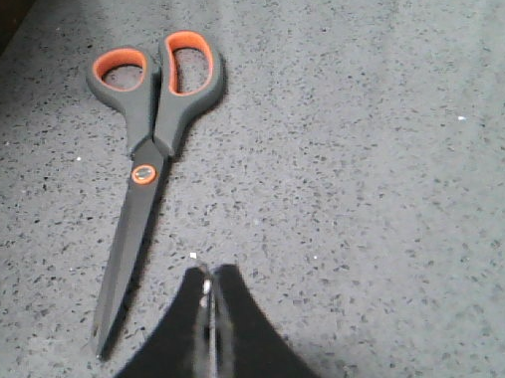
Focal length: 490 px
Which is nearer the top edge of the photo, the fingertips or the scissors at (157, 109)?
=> The scissors at (157, 109).
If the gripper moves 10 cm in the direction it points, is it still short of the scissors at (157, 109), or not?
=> Yep.
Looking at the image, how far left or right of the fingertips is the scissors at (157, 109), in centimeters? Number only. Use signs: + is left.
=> 2.6
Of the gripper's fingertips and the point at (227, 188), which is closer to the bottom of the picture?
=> The gripper's fingertips.
